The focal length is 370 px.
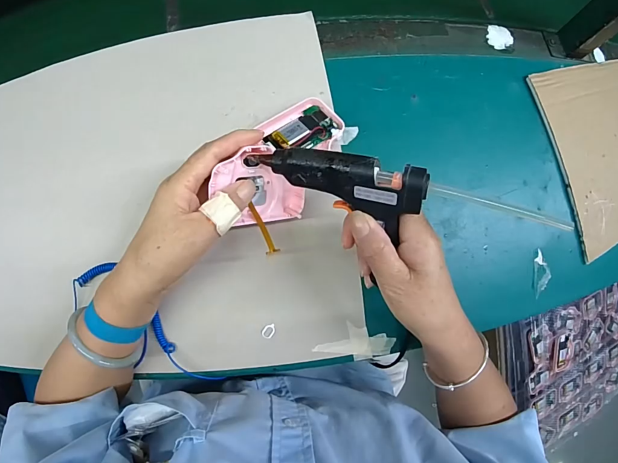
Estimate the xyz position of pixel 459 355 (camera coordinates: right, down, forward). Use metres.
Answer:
(0.123, 0.099, 0.269)

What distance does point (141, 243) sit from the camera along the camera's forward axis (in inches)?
9.47

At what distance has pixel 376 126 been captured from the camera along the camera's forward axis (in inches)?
14.18

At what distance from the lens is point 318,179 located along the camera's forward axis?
25.0cm

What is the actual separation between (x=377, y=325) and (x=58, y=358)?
29.5cm

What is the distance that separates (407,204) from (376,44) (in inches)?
8.94

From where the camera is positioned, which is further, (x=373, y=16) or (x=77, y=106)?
(x=373, y=16)

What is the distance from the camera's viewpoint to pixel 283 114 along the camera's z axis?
1.118ft

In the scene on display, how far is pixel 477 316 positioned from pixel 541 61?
13.30 inches

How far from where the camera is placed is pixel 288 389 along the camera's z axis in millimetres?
351

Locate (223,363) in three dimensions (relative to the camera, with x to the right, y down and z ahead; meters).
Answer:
(-0.077, 0.125, 0.327)

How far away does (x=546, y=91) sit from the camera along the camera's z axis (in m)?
0.369

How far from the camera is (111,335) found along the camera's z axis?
0.837 ft

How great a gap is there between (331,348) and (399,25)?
0.356 metres

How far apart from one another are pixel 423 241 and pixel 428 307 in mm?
46

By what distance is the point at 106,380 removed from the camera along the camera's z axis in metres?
0.267

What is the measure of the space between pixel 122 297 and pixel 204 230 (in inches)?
3.23

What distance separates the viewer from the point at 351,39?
14.29 inches

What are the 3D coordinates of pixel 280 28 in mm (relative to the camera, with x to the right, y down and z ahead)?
(-25, -214, 350)
